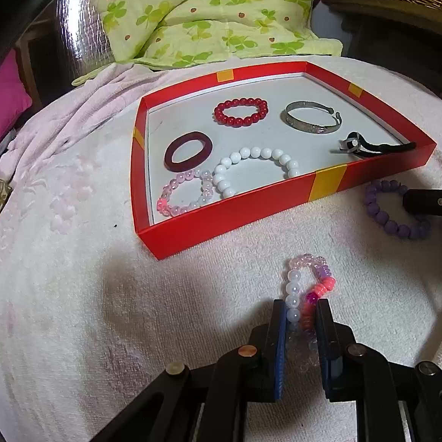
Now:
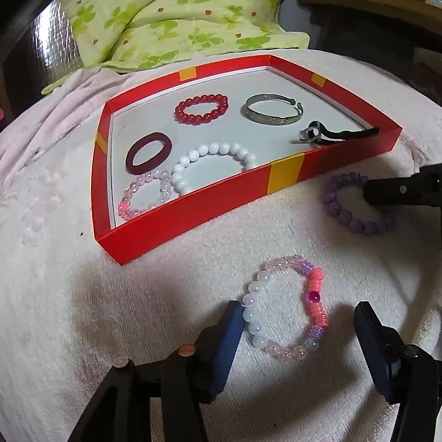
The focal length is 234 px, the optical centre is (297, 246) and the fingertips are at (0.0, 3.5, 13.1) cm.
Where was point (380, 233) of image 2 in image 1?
[413, 238]
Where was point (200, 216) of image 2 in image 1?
[242, 218]
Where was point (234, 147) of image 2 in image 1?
[276, 152]
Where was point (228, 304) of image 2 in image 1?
[274, 304]
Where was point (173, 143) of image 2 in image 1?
[213, 144]
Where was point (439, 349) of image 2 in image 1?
out of view
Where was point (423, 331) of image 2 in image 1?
out of view
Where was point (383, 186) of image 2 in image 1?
[423, 196]
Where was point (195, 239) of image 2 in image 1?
[237, 240]
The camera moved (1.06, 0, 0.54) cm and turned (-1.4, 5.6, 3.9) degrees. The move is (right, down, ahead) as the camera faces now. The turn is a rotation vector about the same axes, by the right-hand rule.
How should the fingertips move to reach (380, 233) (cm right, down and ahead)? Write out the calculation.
Match in image 1: (413, 238)
Lens distortion: too large to triangulate
Depth ≈ 15.6 cm
Right of the camera ≈ 5.8 cm
Down from the camera ≈ -0.9 cm
Offset = (right, down, depth) - fingertips = (5.8, -0.9, 15.6) - (0.0, 3.5, 13.1) = (5.8, -4.4, 2.5) cm
Between the fingers? no
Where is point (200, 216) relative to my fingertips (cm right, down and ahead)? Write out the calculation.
Match in image 1: (242, 218)
Lens distortion: too large to triangulate
Depth ≈ 13.4 cm
Right of the camera ≈ -6.0 cm
Down from the camera ≈ -1.8 cm
Offset = (right, down, depth) - fingertips = (-6.0, -1.8, 13.4) - (0.0, 3.5, 13.1) = (-6.0, -5.3, 0.3) cm
Between the fingers? no
